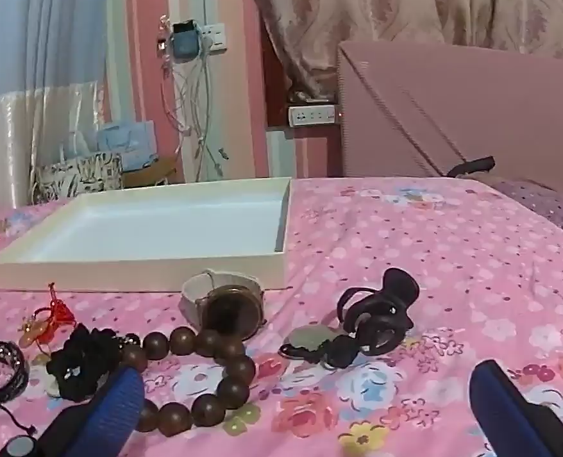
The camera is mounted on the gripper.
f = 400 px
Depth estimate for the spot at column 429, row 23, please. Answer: The depth is 107.1 centimeters.
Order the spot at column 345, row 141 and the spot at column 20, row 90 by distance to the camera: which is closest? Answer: The spot at column 20, row 90, it seems.
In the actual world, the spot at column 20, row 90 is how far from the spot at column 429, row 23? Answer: My estimate is 115.5 centimeters.
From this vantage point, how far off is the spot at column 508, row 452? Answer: About 7.1 centimeters.
